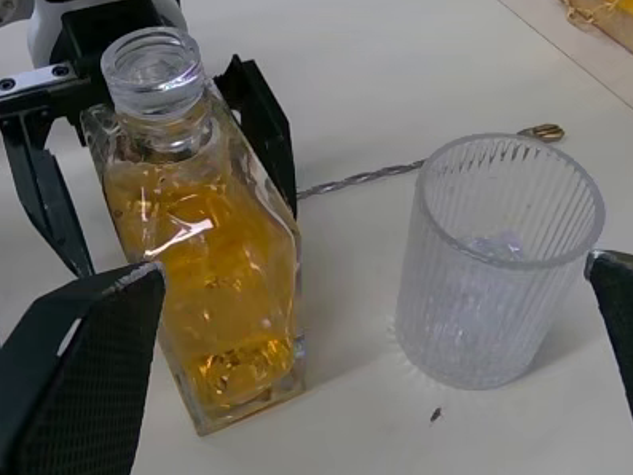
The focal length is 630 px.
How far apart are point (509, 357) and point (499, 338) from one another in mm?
21

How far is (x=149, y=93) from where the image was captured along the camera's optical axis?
17.1cm

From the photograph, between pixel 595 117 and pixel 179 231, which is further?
pixel 595 117

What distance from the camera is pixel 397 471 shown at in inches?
10.22

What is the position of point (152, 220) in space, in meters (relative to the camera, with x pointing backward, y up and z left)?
(-0.192, 0.005, 0.051)

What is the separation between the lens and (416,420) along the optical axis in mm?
274

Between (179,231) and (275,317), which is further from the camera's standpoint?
(275,317)

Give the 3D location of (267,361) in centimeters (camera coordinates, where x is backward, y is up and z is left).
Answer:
(-24.5, -4.8, 1.9)

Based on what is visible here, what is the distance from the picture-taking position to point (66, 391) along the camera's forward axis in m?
0.066

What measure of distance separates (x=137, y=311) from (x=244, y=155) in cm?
12.7

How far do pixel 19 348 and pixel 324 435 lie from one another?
8.57 inches

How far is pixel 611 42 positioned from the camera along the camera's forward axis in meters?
0.440

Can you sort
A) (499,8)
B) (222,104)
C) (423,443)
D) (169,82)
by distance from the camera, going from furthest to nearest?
(499,8)
(423,443)
(222,104)
(169,82)

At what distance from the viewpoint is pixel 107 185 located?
0.646 ft

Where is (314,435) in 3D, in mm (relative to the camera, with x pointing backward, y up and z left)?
(-269, -86, 1)

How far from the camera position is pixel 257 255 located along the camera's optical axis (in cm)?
20.8

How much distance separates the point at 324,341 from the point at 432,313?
68 millimetres

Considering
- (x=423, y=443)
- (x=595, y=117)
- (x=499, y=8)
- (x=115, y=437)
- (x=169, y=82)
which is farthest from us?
(x=499, y=8)

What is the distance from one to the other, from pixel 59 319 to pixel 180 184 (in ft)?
0.404

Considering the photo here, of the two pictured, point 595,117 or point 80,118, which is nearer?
point 80,118

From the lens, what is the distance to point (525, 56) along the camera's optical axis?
1.440 feet

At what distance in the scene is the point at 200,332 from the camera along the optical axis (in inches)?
8.67

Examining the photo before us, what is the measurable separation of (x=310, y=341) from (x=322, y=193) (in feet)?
0.310
